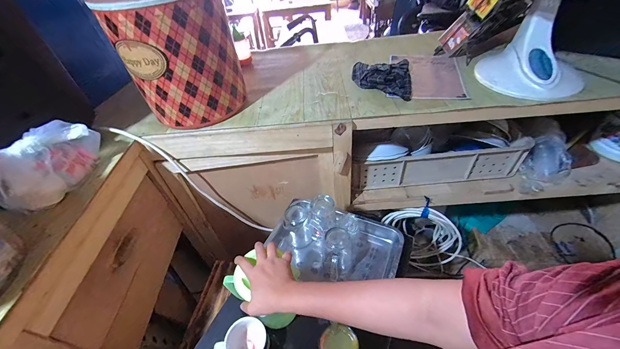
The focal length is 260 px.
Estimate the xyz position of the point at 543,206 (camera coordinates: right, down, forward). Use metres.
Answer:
(1.248, 0.170, 1.400)

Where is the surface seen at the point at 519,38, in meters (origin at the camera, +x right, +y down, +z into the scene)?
(0.615, -0.399, 0.769)

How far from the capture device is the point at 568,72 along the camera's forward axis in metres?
0.74

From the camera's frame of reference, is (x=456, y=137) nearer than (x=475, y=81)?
No

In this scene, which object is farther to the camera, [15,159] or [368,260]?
[368,260]

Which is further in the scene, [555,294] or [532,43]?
[532,43]

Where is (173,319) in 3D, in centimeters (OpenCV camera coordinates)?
(-43.5, 46.2, 83.5)

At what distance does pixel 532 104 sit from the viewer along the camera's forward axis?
0.69 m

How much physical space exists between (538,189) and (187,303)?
1.28 m

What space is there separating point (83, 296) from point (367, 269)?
63.2cm

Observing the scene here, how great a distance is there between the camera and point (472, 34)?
0.84 meters

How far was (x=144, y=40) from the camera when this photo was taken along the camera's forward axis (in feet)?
1.79

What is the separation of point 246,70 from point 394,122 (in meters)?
0.59

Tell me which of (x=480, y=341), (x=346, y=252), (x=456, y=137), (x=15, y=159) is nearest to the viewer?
(x=480, y=341)

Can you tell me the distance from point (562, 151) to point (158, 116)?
1.31 meters

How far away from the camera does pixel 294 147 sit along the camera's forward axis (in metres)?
0.74

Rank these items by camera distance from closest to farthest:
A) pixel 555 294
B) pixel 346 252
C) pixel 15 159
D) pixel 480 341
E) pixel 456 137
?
pixel 555 294, pixel 480 341, pixel 15 159, pixel 346 252, pixel 456 137

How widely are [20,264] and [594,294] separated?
76.5 centimetres

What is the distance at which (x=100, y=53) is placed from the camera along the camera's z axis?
88.2cm

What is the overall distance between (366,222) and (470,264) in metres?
0.82

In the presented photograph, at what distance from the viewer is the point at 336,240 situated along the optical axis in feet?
2.30

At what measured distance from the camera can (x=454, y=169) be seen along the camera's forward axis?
0.91 meters

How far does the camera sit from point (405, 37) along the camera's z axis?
104.4 cm
